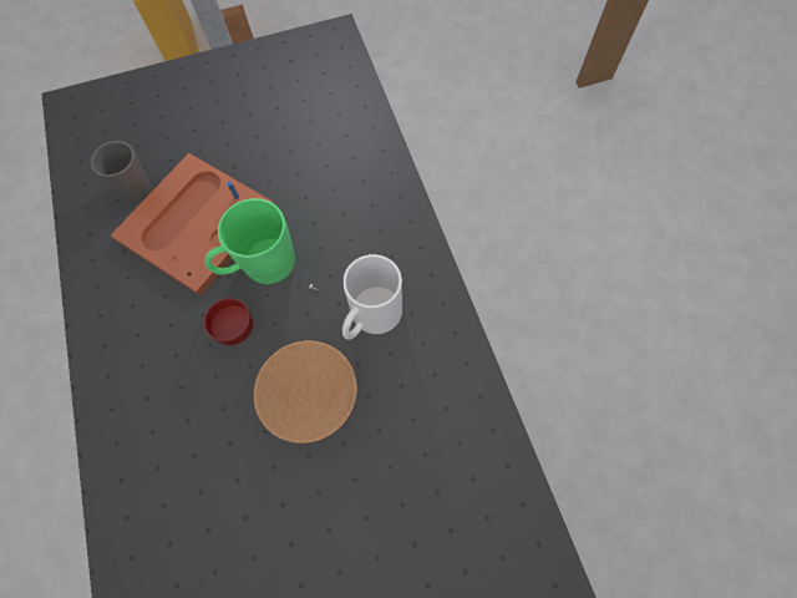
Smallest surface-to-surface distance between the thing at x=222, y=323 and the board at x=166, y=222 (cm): 4.2 cm
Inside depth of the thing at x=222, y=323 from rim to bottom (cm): 2.4 cm
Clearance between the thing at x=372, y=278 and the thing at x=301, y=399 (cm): 2.0 cm
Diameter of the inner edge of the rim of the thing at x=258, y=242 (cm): 9.1 cm
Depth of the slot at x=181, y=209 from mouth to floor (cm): 1.2 cm
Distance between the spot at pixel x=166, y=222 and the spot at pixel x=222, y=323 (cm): 21.5 cm
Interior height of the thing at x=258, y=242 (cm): 10.8 cm
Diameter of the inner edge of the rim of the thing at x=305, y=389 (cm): 14.0 cm
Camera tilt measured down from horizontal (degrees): 68°
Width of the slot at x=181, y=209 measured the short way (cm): 5.5 cm
